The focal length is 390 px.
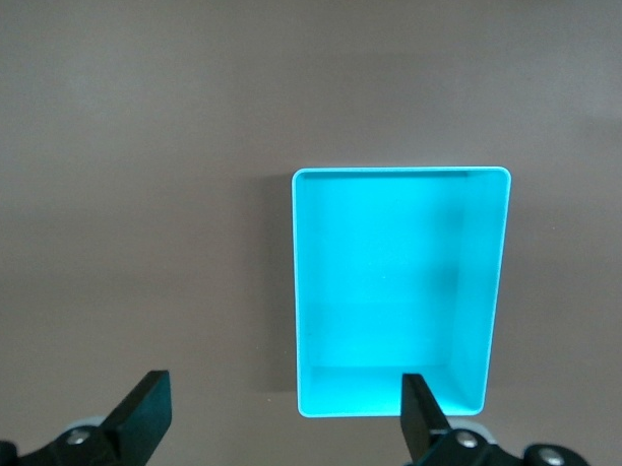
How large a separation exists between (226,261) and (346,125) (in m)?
0.249

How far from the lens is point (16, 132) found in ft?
1.708

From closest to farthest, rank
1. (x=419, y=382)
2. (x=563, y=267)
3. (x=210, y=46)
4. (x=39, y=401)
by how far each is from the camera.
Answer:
1. (x=419, y=382)
2. (x=210, y=46)
3. (x=563, y=267)
4. (x=39, y=401)

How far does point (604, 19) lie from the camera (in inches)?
18.87

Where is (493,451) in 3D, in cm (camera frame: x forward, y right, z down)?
(10.0, 4.8, 5.7)

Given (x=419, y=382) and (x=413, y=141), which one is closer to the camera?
(x=419, y=382)

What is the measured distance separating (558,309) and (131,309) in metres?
0.627

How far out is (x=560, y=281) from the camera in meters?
0.558

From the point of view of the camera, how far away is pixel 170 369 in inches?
23.58

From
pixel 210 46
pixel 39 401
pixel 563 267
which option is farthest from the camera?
pixel 39 401

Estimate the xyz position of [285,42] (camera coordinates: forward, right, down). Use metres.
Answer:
(0.491, -0.032, -0.238)

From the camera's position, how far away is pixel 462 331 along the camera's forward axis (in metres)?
0.541

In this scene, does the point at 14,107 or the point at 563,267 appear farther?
the point at 563,267

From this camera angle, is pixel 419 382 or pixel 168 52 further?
pixel 168 52

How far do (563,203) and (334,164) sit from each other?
0.319m

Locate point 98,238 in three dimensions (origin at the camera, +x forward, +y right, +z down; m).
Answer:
(0.552, -0.299, 0.007)

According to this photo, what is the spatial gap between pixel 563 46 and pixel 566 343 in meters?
0.417

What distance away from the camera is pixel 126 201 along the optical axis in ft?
1.770

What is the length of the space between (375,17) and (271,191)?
0.252 m

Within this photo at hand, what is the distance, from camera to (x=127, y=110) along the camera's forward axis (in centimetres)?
51.2

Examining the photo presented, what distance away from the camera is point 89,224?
54.8 cm

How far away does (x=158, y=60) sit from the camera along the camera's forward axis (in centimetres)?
49.8

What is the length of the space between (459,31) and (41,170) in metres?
0.574
